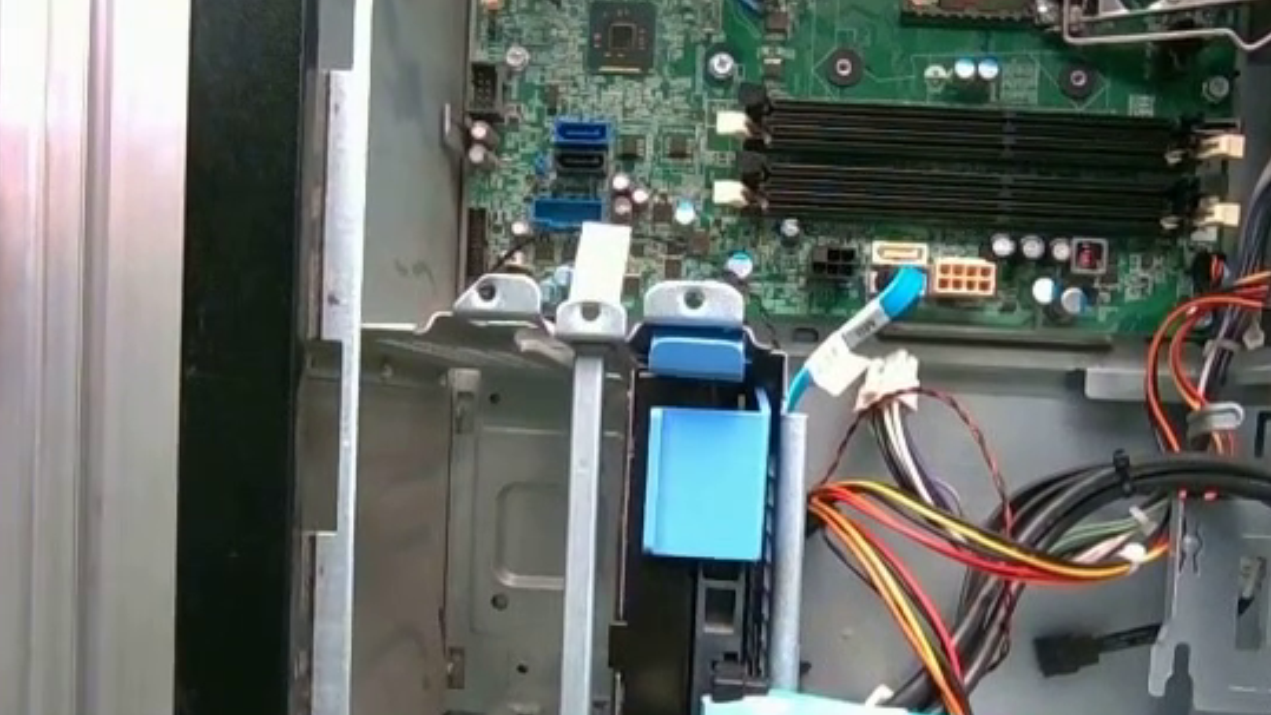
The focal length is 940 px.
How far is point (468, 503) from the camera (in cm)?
32.3
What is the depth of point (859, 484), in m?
0.28
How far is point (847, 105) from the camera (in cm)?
29.8
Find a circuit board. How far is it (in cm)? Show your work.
Position in the image: (626, 24)
Edge pixels: (476, 77), (1227, 116)
Apparent size = sqrt((1227 - 476)^2 + (116 - 77)^2) = 752 px
Real size: about 24.3 cm
Distance from the camera = focal length * real size / apparent size = 940 * 24.3 / 752 = 30.4 cm
